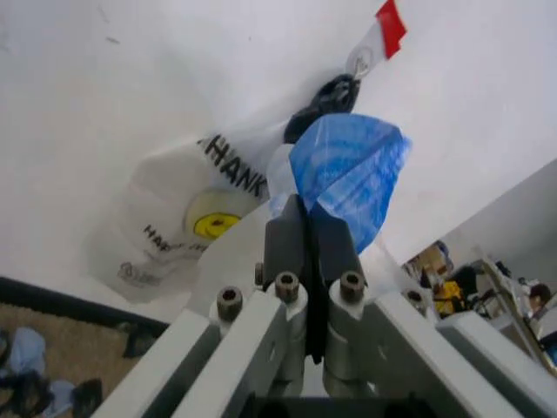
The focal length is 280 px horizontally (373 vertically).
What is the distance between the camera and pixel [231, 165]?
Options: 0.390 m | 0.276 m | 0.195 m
0.390 m
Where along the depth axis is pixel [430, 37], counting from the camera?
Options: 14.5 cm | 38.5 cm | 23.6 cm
38.5 cm
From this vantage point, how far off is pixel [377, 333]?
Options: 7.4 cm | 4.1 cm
7.4 cm
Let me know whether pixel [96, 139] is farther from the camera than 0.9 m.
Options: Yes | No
No
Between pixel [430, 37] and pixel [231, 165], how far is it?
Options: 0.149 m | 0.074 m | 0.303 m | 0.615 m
0.303 m
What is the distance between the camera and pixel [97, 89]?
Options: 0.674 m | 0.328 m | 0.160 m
0.328 m
